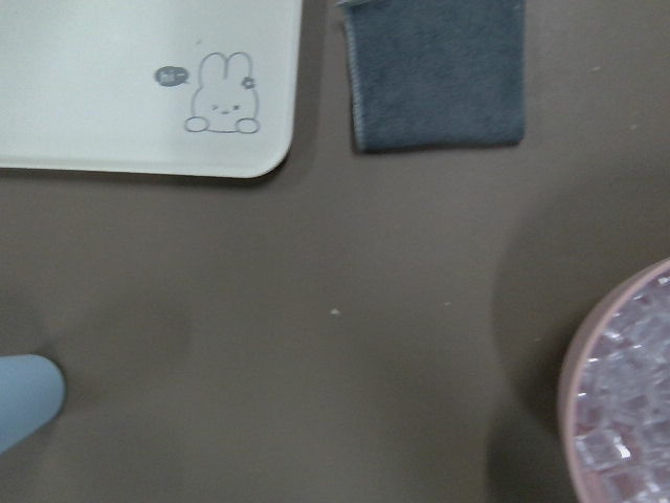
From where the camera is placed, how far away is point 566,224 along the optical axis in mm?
350

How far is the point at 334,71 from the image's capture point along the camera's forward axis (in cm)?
37.2

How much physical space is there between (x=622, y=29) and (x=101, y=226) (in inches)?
16.66

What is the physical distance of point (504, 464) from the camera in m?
0.352

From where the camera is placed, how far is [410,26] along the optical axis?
0.356 m

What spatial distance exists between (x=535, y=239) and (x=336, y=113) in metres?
0.175

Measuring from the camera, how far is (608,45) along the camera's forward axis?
34.8cm

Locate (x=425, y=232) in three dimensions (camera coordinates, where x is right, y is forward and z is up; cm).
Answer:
(6.7, 36.2, 1.3)

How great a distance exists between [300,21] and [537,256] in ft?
0.828

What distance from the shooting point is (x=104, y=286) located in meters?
0.391

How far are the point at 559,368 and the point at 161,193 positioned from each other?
0.330 meters

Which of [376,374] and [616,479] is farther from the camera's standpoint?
[376,374]

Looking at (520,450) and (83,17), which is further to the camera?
(83,17)

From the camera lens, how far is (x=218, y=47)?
38.1 cm

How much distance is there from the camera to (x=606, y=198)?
34.7 cm

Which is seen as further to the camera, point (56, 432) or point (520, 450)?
point (56, 432)

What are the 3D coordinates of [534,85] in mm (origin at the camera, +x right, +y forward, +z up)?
(145, 354, 120)

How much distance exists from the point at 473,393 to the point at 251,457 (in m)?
0.176

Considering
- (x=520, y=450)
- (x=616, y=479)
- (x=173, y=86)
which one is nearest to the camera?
(x=616, y=479)

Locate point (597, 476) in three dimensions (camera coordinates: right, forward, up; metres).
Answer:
(0.160, 0.297, -0.139)

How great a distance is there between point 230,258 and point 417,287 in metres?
0.146

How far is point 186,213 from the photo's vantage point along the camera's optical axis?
1.259 ft

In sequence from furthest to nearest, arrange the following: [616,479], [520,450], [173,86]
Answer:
[173,86], [520,450], [616,479]
